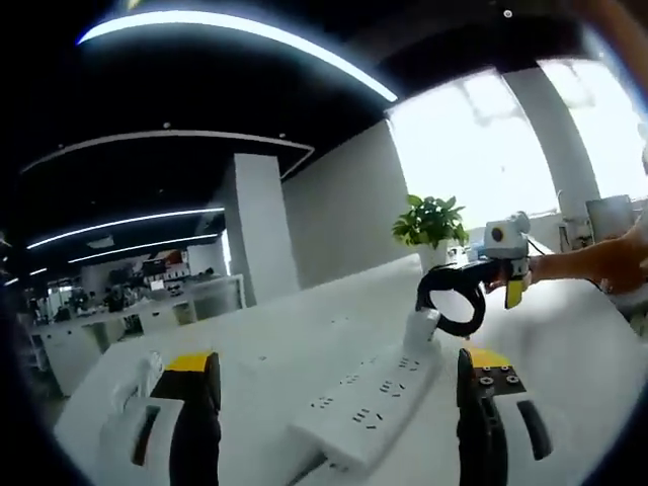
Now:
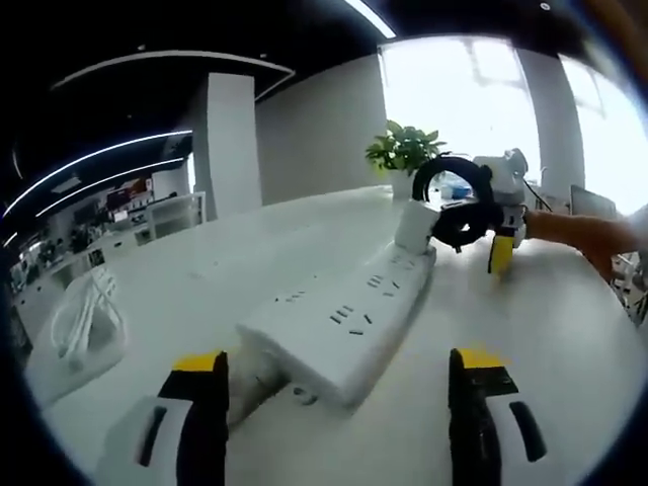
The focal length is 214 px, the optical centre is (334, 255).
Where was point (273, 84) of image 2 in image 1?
[296, 162]
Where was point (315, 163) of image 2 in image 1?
[345, 238]
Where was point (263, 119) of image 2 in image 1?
[291, 197]
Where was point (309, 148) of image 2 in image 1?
[338, 223]
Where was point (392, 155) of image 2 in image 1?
[416, 230]
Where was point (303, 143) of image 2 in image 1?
[331, 218]
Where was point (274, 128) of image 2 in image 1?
[303, 205]
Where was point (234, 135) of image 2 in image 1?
[265, 214]
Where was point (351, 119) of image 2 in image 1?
[374, 190]
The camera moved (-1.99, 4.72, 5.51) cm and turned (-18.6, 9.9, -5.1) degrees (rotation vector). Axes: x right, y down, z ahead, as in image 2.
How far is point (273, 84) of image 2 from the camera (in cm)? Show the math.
In image 1: (296, 162)
Lens distortion: too large to triangulate
Depth by eye ≈ 230.7 cm
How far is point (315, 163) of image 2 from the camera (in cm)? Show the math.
In image 1: (345, 238)
Lens distortion: too large to triangulate
Depth by eye ≈ 258.5 cm
